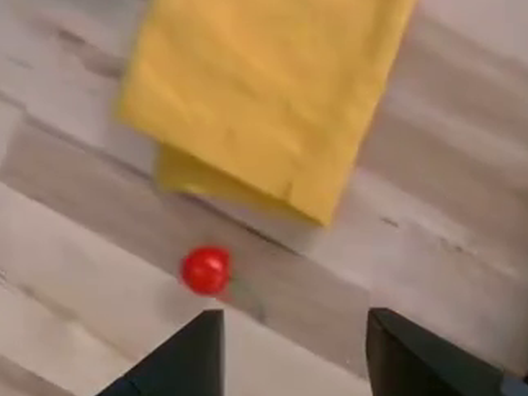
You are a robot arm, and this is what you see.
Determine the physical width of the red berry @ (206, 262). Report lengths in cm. approx. 2.4 centimeters
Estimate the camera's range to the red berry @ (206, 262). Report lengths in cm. approx. 27.0 centimeters
